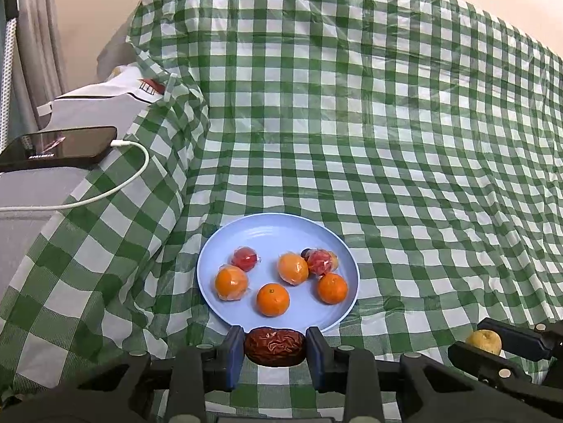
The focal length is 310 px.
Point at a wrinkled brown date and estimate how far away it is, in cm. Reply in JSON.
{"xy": [274, 347], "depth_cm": 13.3}
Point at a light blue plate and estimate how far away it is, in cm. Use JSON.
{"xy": [261, 231], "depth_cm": 43.2}
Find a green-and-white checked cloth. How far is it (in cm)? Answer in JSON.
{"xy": [409, 148], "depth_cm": 62.5}
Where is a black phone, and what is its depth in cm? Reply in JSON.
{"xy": [57, 147], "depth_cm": 27.3}
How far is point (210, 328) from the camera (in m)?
0.312
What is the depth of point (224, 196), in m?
0.482
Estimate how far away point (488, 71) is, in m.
0.554
